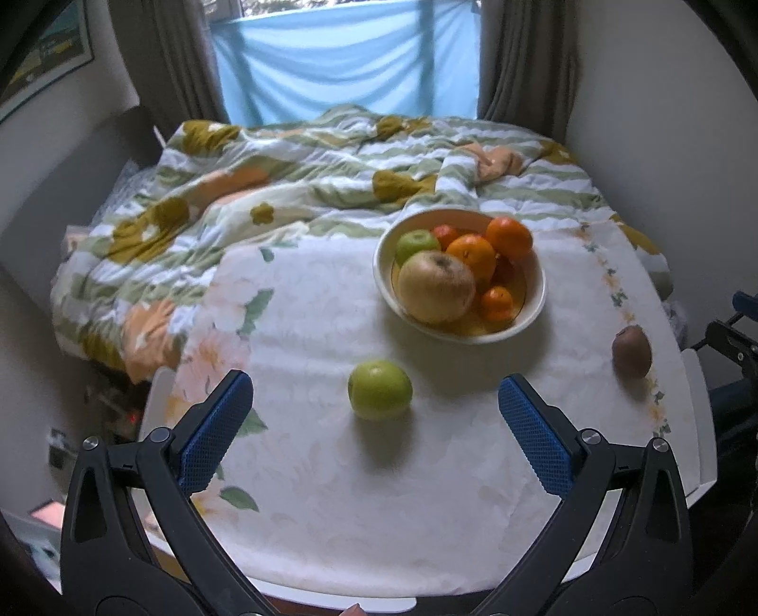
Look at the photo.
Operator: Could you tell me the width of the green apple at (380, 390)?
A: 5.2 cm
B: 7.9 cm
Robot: A
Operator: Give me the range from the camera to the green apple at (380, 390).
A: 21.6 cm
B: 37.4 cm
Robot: A
